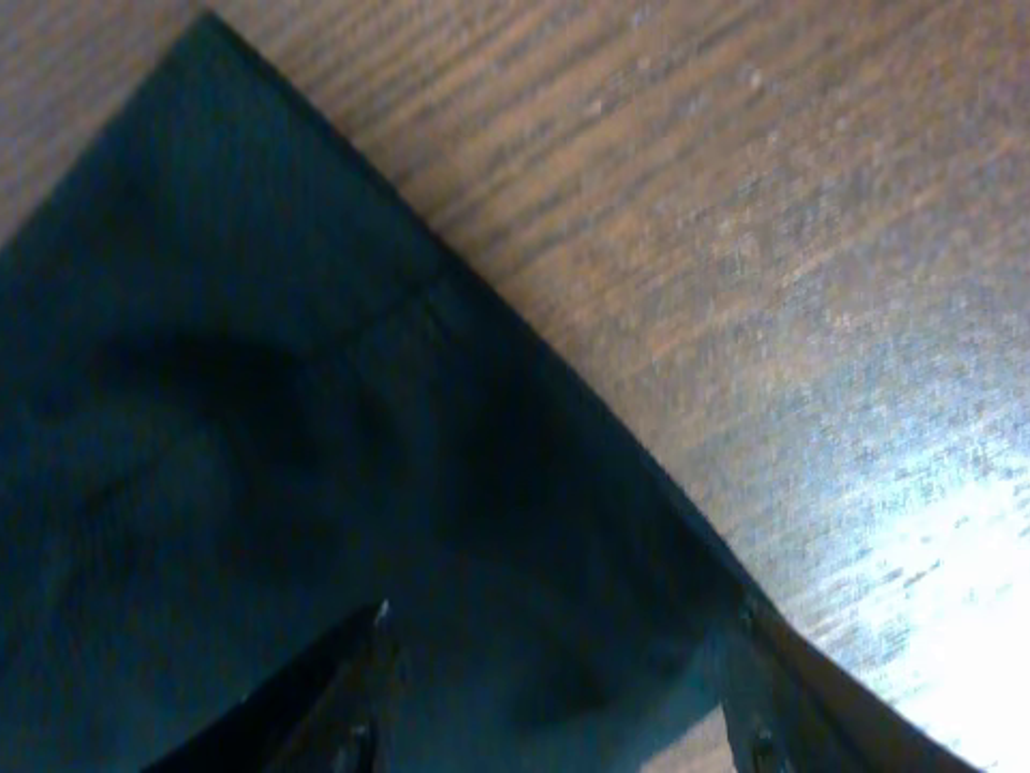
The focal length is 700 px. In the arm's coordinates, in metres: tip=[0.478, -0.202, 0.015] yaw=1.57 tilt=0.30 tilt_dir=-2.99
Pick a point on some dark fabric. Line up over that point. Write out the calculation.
Dark fabric: at (239, 430)
Spot straight below the gripper: (565, 582)
Error right in the image ≈ -0.053 m
Error up in the image ≈ 0.024 m
Image right, in the arm's axes = (cos(yaw), sin(yaw)) = (cos(1.57), sin(1.57)) = (0.001, 1.000)
Image up, in the arm's axes = (-sin(yaw), cos(yaw)) = (-1.000, 0.001)
Move = error right × image right + error up × image up = -0.053 × (0.001, 1.000) + 0.024 × (-1.000, 0.001) = (-0.024, -0.053) m
Target = tip + move = (0.478, -0.202) + (-0.024, -0.053) = (0.454, -0.255) m
Distance to move = √((-0.024)² + (-0.053)²) = 0.058 m
Lined up to begin with (within 0.02 m)? 0.058 ≥ 0.02, so no
